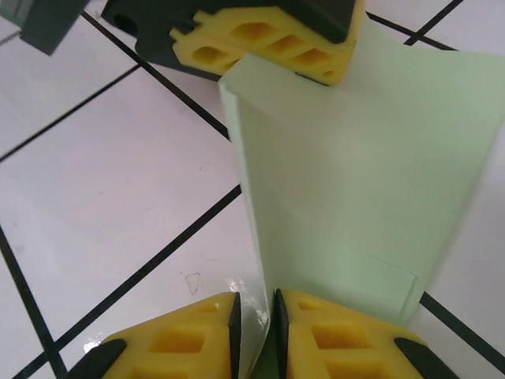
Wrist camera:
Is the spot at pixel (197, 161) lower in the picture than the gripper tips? no
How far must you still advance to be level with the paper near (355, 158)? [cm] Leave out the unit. 4.5
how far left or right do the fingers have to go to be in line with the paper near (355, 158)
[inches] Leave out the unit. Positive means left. -1.5
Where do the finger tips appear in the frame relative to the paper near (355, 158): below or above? below
